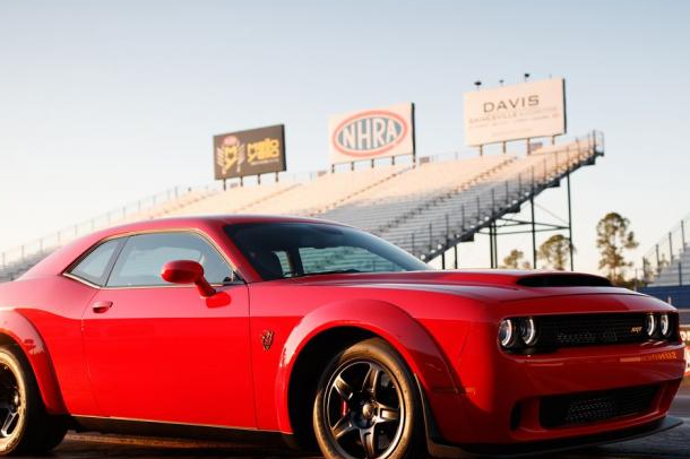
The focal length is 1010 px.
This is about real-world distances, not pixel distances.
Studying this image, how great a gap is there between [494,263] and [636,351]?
134 feet

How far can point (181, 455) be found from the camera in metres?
6.41

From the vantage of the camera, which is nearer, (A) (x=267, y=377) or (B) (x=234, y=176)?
(A) (x=267, y=377)

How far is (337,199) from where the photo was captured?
50.7 metres

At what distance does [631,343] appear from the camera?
4.92m

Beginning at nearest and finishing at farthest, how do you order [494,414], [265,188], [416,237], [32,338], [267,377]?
[494,414], [267,377], [32,338], [416,237], [265,188]

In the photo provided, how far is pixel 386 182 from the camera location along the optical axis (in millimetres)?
51754

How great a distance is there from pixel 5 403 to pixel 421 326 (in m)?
3.58

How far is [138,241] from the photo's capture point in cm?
633

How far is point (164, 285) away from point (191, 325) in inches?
17.0

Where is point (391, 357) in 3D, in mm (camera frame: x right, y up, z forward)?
(215, -590, 4615)

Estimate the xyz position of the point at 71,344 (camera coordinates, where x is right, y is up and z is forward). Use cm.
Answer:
(-165, -70, 625)

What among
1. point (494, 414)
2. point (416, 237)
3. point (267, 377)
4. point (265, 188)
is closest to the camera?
point (494, 414)

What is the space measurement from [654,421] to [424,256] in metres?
33.8

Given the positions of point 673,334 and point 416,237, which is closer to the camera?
point 673,334

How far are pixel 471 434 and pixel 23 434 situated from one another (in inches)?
134

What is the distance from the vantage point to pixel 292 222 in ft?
20.3

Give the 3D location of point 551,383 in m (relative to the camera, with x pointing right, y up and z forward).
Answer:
(0.92, -0.69, 4.42)

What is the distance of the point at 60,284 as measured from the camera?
6557 mm

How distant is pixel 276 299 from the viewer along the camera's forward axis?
5.21 m

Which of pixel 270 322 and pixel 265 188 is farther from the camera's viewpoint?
pixel 265 188

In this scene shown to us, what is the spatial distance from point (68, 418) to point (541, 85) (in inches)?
1739

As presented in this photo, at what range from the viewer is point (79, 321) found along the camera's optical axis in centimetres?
621
